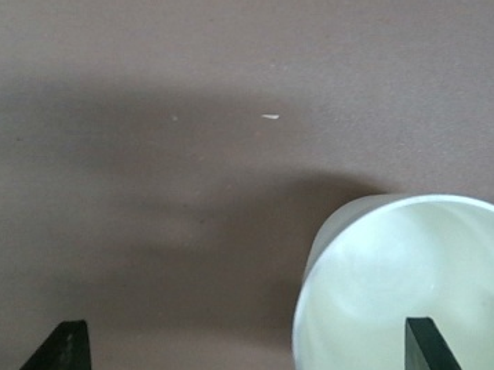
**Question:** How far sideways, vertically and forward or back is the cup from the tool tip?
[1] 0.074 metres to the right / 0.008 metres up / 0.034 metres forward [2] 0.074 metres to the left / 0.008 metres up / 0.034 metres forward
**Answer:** [1] 0.074 metres to the right / 0.008 metres up / 0.034 metres forward

